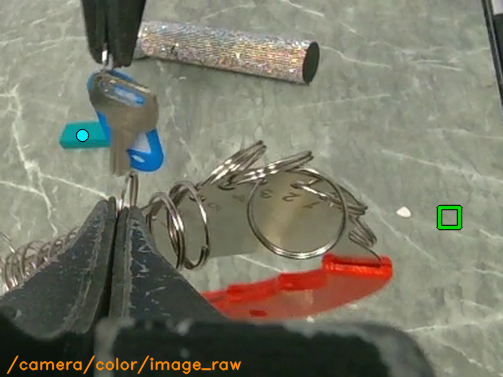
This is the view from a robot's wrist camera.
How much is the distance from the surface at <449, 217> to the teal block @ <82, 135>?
13.4 inches.
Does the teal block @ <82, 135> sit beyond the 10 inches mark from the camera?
Yep.
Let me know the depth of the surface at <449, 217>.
16.2 inches.
